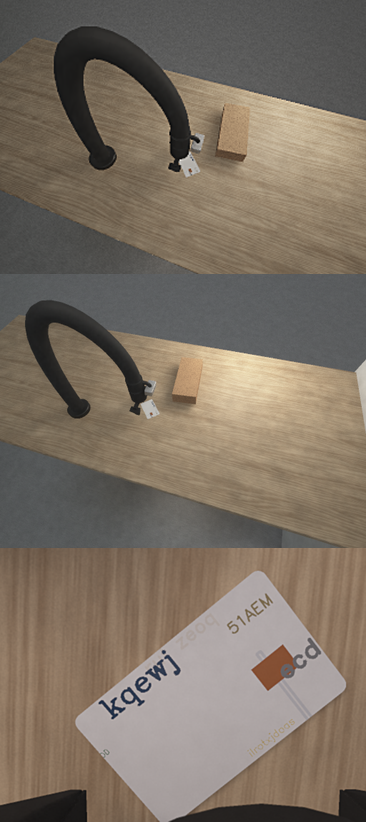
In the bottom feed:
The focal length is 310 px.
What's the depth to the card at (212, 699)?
0.113 m
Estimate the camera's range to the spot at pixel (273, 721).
0.115 m
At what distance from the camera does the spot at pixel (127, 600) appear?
0.110 m
